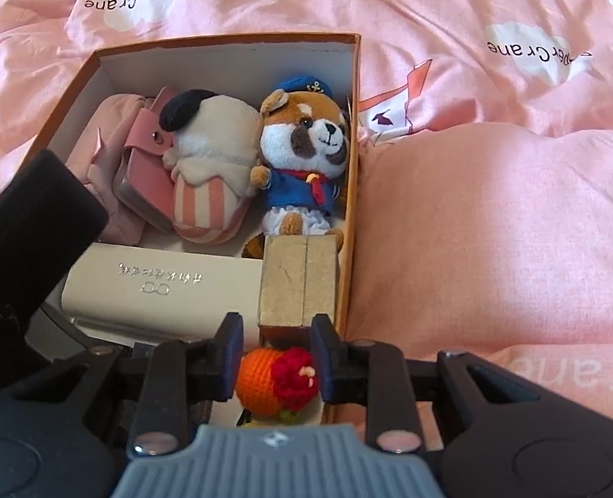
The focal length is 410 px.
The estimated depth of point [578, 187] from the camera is 212 millimetres.
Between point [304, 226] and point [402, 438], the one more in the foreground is point [402, 438].
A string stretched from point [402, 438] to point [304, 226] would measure 213 millimetres.
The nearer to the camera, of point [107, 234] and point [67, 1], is point [107, 234].
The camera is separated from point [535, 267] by 200 millimetres.
